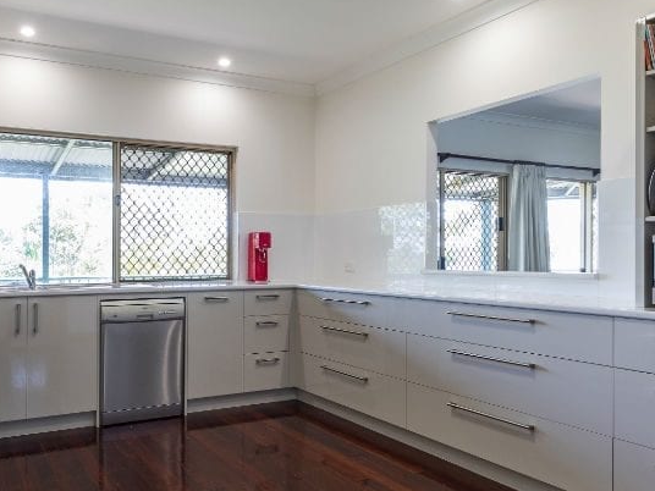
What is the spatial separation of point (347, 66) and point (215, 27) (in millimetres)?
1207

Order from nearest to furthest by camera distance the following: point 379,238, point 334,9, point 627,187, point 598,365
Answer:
point 598,365 → point 627,187 → point 334,9 → point 379,238

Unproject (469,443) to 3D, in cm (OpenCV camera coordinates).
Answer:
(65, 95, 292)

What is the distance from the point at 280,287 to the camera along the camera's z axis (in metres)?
4.12

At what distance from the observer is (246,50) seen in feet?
13.2

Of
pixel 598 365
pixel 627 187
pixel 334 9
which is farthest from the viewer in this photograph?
pixel 334 9

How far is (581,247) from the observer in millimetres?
6257

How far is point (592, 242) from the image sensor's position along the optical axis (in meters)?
6.14

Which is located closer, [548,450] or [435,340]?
[548,450]

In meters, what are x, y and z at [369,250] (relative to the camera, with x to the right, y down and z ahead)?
(0.27, 0.04, 4.36)

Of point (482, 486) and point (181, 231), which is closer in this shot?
point (482, 486)

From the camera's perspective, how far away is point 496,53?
357 cm

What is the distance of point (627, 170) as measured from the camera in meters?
2.95

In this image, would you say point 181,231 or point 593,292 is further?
point 181,231

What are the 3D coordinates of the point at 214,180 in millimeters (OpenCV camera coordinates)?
(-893, -505, 4485)

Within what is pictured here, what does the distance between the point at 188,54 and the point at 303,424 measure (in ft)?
8.51

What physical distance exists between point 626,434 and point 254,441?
1796mm

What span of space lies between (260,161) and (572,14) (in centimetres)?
229

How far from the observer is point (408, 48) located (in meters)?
4.06

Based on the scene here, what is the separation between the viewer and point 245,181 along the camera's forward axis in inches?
179

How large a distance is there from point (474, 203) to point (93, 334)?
354cm

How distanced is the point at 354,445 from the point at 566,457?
1136mm

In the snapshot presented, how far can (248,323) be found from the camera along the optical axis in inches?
158
